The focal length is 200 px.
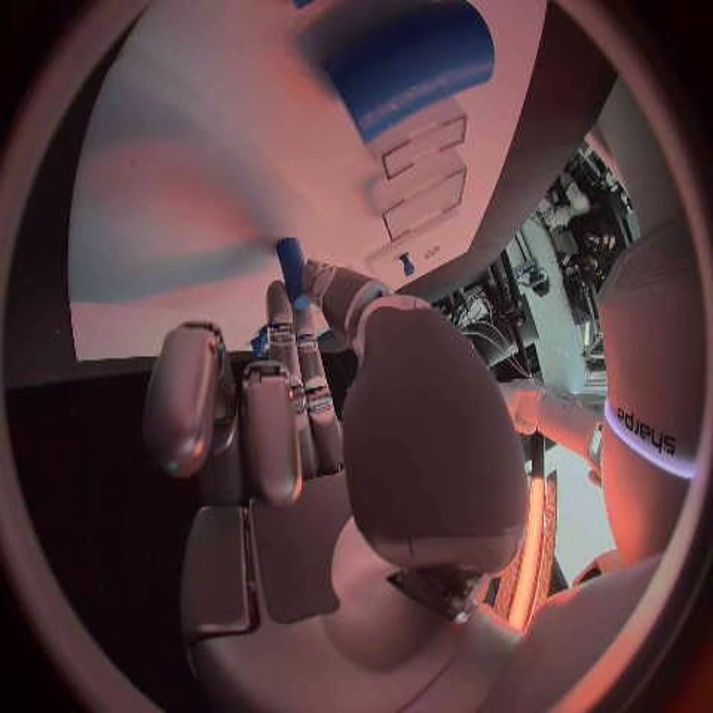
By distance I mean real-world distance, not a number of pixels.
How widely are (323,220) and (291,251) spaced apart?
0.111 feet

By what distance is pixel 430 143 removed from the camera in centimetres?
8.7

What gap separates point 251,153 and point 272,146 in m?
0.010

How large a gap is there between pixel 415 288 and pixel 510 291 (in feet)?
1.478

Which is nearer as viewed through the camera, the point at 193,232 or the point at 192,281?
the point at 193,232

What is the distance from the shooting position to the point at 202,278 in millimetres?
118

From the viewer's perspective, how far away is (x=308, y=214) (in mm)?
121

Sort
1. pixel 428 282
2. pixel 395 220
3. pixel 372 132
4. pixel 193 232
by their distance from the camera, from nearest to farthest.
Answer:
1. pixel 372 132
2. pixel 193 232
3. pixel 395 220
4. pixel 428 282

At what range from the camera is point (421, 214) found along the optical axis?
140 mm

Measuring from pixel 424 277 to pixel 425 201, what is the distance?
24.7 cm

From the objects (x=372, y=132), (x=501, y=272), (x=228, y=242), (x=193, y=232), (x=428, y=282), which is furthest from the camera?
(x=501, y=272)

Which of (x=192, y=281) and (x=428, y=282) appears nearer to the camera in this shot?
(x=192, y=281)

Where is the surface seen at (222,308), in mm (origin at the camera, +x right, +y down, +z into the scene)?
(-123, -37, 164)

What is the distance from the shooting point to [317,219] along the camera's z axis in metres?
0.128

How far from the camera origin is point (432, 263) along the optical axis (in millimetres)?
304

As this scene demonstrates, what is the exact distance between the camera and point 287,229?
0.123m

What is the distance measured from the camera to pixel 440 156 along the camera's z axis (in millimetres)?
96

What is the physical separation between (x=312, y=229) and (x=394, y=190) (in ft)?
0.207

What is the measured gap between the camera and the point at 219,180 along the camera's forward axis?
6.9 centimetres

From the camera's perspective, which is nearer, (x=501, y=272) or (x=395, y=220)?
(x=395, y=220)

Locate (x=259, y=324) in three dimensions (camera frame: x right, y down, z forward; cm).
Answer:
(-11.9, -3.2, 23.8)

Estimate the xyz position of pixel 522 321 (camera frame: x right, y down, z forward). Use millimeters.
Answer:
(608, -99, 555)

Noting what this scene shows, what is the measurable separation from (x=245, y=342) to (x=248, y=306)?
0.096 metres
